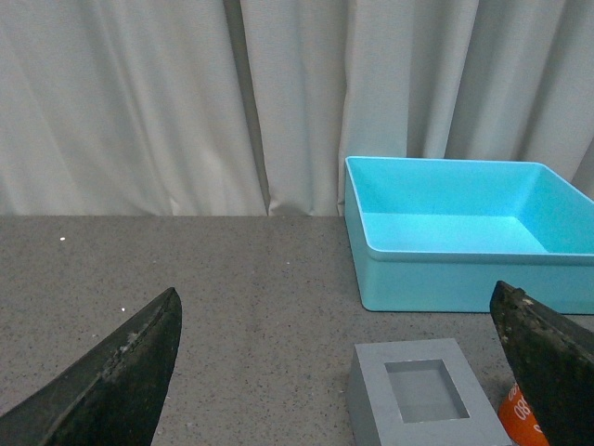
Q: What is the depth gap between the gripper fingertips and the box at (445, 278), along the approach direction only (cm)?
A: About 24.4 centimetres.
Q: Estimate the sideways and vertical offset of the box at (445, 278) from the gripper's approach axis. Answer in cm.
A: The sideways and vertical offset from the gripper's axis to the box at (445, 278) is 15.4 centimetres right and 18.3 centimetres down.
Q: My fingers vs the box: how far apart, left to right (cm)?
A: From here, 15.4 centimetres right.
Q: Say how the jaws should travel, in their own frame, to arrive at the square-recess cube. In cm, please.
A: You'd move 9.0 centimetres right, 19.3 centimetres down and 10.7 centimetres forward.
